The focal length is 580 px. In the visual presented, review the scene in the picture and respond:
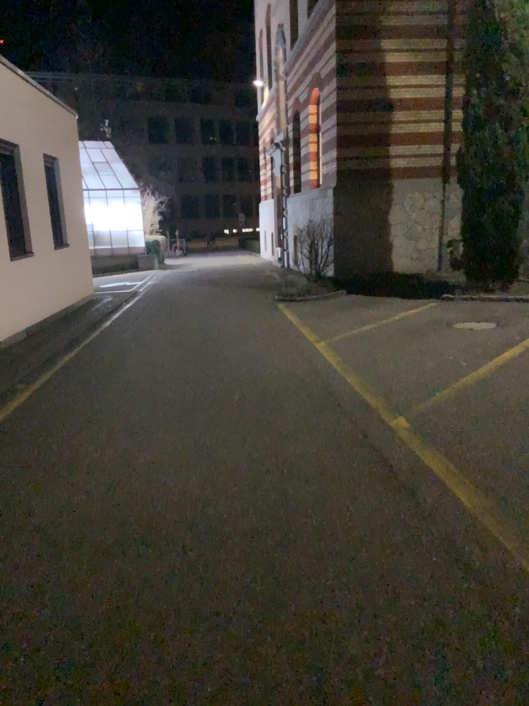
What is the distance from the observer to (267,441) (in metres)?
4.20

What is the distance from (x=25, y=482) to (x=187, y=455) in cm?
105

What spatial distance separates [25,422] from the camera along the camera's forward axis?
16.2 ft

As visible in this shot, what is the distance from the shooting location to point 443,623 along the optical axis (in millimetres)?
2201

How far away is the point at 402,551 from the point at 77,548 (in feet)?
5.16

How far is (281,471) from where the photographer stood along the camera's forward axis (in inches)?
144

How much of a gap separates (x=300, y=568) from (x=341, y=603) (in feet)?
1.00

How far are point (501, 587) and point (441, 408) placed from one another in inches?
91.4

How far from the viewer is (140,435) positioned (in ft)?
14.6

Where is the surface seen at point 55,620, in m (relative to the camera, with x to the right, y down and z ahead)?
(-0.84, 1.11, 2.35)

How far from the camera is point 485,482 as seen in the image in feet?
10.9

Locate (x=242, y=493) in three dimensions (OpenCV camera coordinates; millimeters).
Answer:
(-122, 864, 3395)

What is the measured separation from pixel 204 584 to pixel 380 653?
0.82 meters

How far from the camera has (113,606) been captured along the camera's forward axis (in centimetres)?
241

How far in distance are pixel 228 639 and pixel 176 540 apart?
0.80 metres

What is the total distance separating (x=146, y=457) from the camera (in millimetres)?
4004

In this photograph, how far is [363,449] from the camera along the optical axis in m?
3.93

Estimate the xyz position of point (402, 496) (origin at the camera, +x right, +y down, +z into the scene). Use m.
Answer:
(0.77, 0.84, 3.23)
